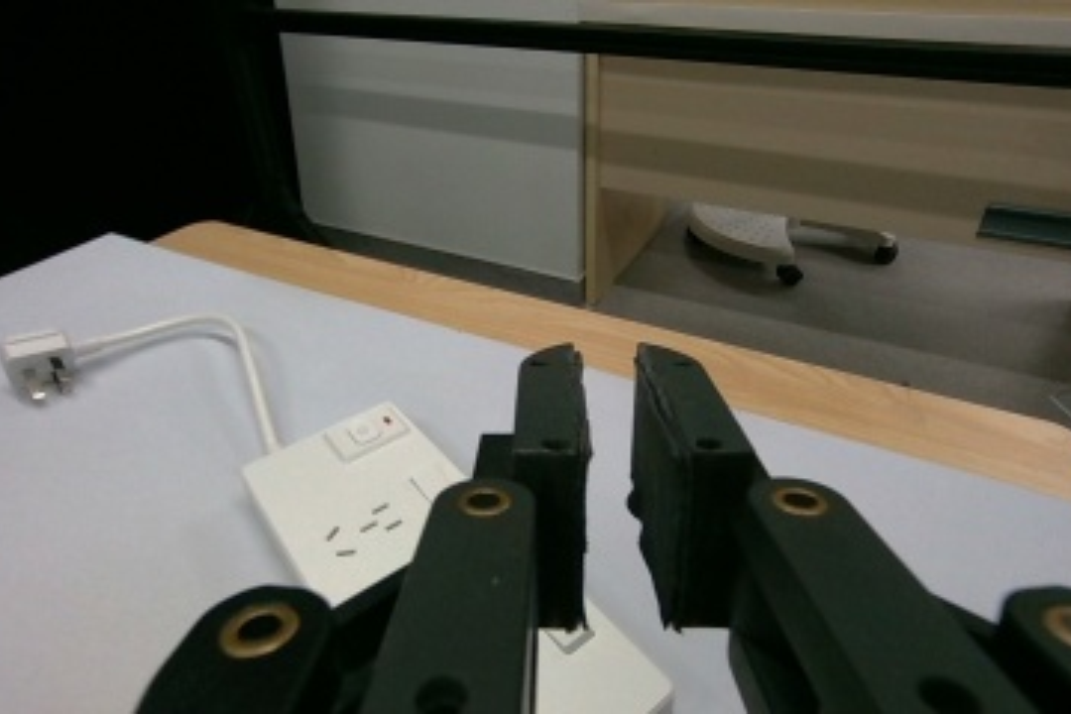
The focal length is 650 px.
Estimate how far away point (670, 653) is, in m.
0.261
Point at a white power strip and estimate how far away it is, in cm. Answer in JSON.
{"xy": [346, 486], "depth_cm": 30.8}
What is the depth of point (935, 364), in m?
1.497
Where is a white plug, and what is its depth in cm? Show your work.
Location: (37, 355)
Edges: (33, 333), (44, 398)
Span in pixels = √((44 − 33)² + (398 − 333)²) = 66 px
Actual span ≈ 4.3 cm
Distance from the camera = focal length × actual span / span in pixels = 650 × 4.3 / 66 = 42.3 cm
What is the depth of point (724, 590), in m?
0.079
